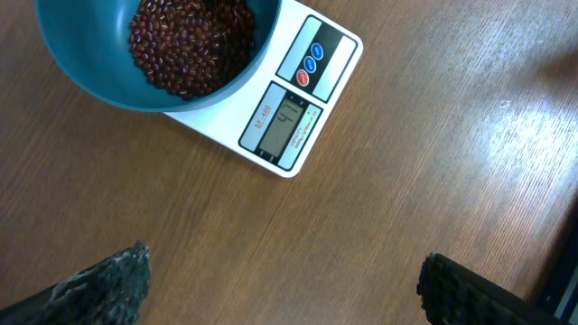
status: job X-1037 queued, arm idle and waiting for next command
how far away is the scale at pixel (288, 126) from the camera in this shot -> 27.4 cm
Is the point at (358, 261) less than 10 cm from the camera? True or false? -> false
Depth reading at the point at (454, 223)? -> 28.4 cm
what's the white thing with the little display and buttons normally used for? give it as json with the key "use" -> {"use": "weighing things"}
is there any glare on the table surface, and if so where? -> yeah, there's a bright shiny reflection on the right side of the table.
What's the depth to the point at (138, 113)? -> 29.6 cm
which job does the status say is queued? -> job X-1037
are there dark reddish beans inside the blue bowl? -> yes, there's a pile of dark reddish beans in it.
